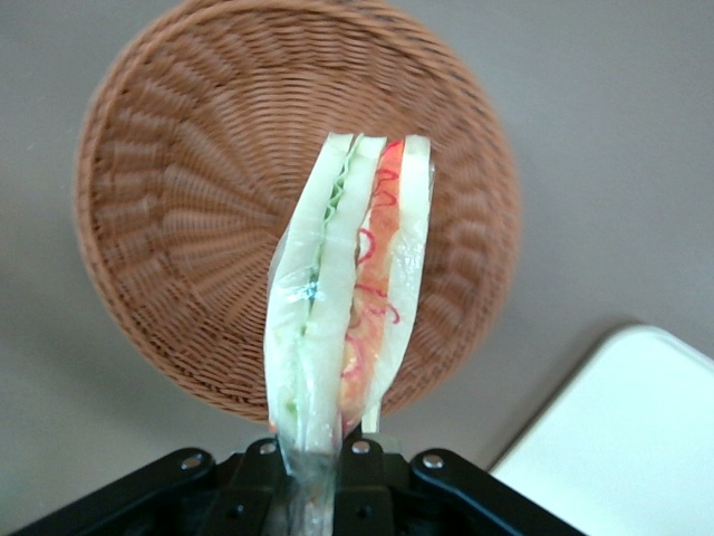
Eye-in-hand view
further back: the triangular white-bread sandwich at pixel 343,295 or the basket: the basket
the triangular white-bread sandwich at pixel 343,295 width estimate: 4.9 cm
